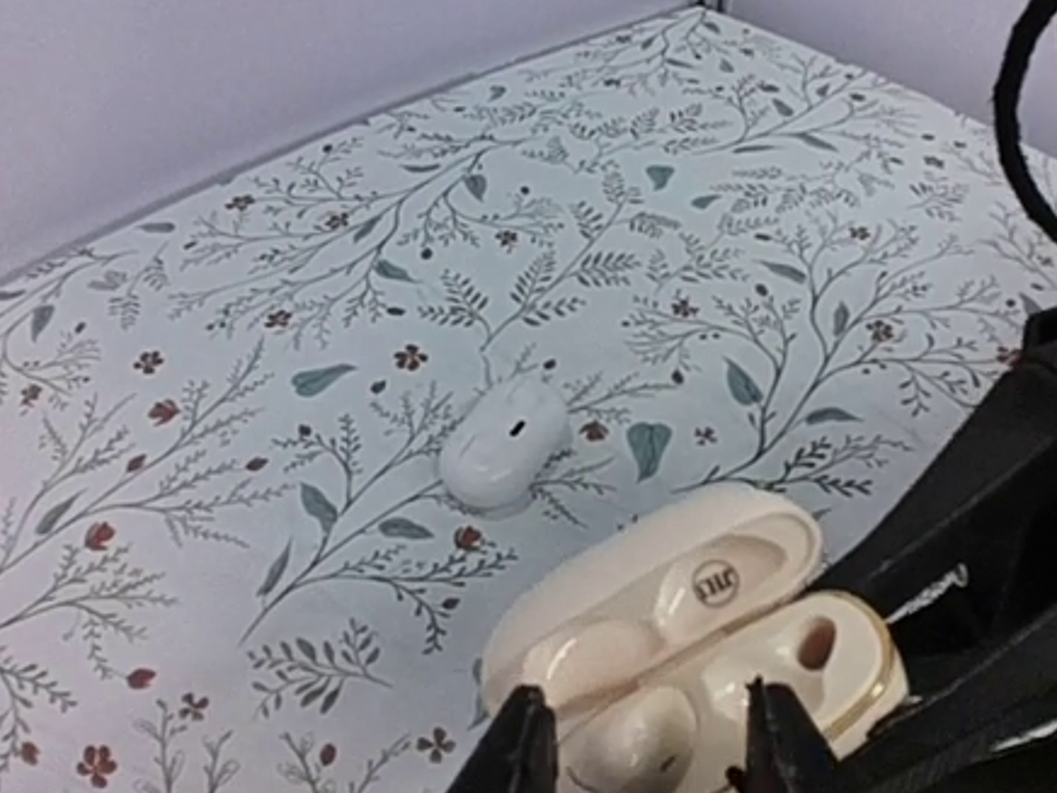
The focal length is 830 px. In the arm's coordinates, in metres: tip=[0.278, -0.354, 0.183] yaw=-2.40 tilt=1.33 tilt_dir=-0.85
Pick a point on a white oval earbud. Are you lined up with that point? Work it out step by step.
White oval earbud: at (633, 760)
Going straight down, the gripper lands at: (650, 725)
Offset right in the image ~ -0.002 m
Offset up in the image ~ -0.004 m
Image right, in the arm's axes = (cos(yaw), sin(yaw)) = (cos(-2.40), sin(-2.40)) = (-0.737, -0.675)
Image up, in the arm's axes = (-sin(yaw), cos(yaw)) = (0.675, -0.737)
Move = offset right * image right + offset up * image up = -0.002 * (-0.737, -0.675) + (-0.004) * (0.675, -0.737) = (-0.001, 0.004) m
Target = tip + move = (0.278, -0.354) + (-0.001, 0.004) = (0.277, -0.350) m
Length of the move = sqrt((-0.001)**2 + 0.004**2) = 0.004 m
Lined up (within 0.02 m)? 0.004 < 0.02, so yes
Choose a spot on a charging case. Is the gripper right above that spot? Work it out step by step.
Charging case: at (643, 639)
Going straight down, the gripper lands at: (650, 725)
Offset right in the image ~ -0.001 m
Offset up in the image ~ 0.014 m
Image right, in the arm's axes = (cos(yaw), sin(yaw)) = (cos(-2.40), sin(-2.40)) = (-0.737, -0.675)
Image up, in the arm's axes = (-sin(yaw), cos(yaw)) = (0.675, -0.737)
Move = offset right * image right + offset up * image up = -0.001 * (-0.737, -0.675) + 0.014 * (0.675, -0.737) = (0.010, -0.010) m
Target = tip + move = (0.278, -0.354) + (0.010, -0.010) = (0.288, -0.364) m
Length of the move = sqrt(0.010**2 + (-0.010)**2) = 0.014 m
Lined up (within 0.02 m)? 0.014 < 0.02, so yes
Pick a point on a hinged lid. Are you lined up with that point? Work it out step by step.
Hinged lid: at (730, 551)
Going straight down, the gripper lands at: (650, 725)
Offset right in the image ~ 0.010 m
Offset up in the image ~ 0.023 m
Image right, in the arm's axes = (cos(yaw), sin(yaw)) = (cos(-2.40), sin(-2.40)) = (-0.737, -0.675)
Image up, in the arm's axes = (-sin(yaw), cos(yaw)) = (0.675, -0.737)
Move = offset right * image right + offset up * image up = 0.010 * (-0.737, -0.675) + 0.023 * (0.675, -0.737) = (0.008, -0.024) m
Target = tip + move = (0.278, -0.354) + (0.008, -0.024) = (0.286, -0.378) m
Length of the move = sqrt(0.008**2 + (-0.024)**2) = 0.025 m
Lined up (within 0.02 m)? 0.025 >= 0.02, so no
